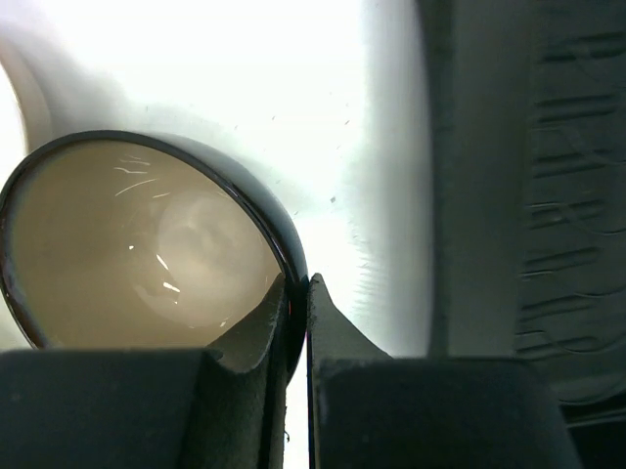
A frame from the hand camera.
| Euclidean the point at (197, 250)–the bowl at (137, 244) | 2.8 cm. |
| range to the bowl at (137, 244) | 17.5 cm. |
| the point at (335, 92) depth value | 20.6 cm. |
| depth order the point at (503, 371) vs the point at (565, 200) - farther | The point at (565, 200). |
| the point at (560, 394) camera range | 25.8 cm. |
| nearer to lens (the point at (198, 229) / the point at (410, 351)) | The point at (198, 229). |
